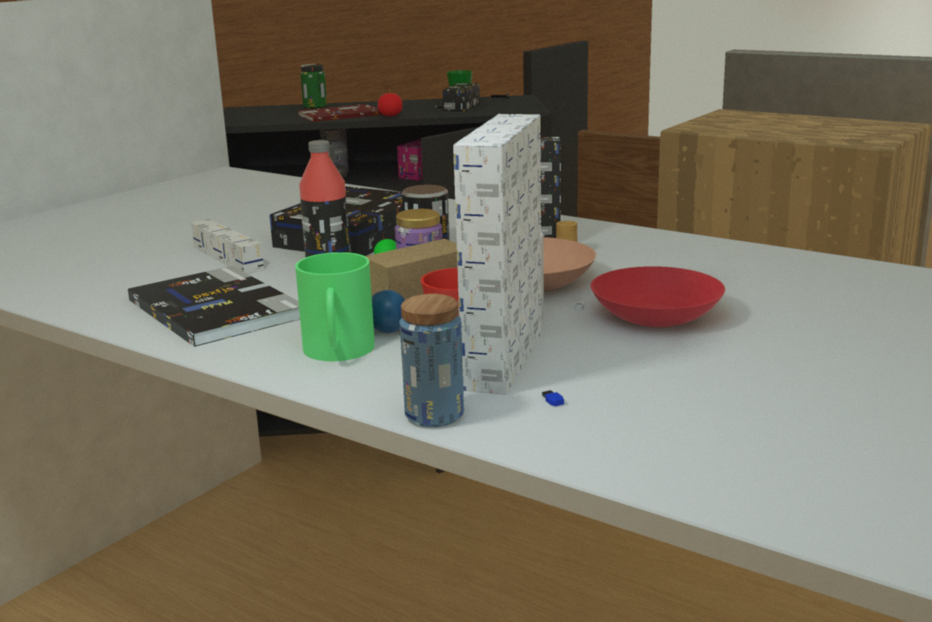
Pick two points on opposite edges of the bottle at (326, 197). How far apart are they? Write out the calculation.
Real size ≈ 6.7 cm
Edge pixels: (300, 199), (345, 196)
Size in pixels = √((345 − 300)² + (199 − 196)²) = 45 px
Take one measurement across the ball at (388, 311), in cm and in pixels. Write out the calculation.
Real size ≈ 5.5 cm
Edge pixels: (388, 290), (388, 332)
Size in pixels = 332 − 290 = 42 px
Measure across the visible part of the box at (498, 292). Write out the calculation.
Real size ≈ 32.5 cm
Edge pixels: (496, 115), (500, 393)
Size in pixels = √((500 − 496)² + (393 − 115)²) = 278 px
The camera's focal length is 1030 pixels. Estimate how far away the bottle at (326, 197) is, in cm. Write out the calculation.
Distance from the camera = focal length × real size ÷ size in pixels = 1030 × 6.7 ÷ 45 = 153.4 cm
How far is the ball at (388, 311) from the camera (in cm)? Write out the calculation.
Distance from the camera = focal length × real size ÷ size in pixels = 1030 × 5.5 ÷ 42 = 134.9 cm
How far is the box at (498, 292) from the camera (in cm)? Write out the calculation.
Distance from the camera = focal length × real size ÷ size in pixels = 1030 × 32.5 ÷ 278 = 120.4 cm
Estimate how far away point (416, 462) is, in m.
2.642
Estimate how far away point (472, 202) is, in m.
1.099
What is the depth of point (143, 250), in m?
1.763
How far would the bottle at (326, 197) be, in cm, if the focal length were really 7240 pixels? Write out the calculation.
Distance from the camera = focal length × real size ÷ size in pixels = 7240 × 6.7 ÷ 45 = 1078.0 cm
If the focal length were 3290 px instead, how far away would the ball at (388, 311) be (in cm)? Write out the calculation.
Distance from the camera = focal length × real size ÷ size in pixels = 3290 × 5.5 ÷ 42 = 430.8 cm
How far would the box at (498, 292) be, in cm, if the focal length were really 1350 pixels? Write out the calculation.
Distance from the camera = focal length × real size ÷ size in pixels = 1350 × 32.5 ÷ 278 = 157.8 cm
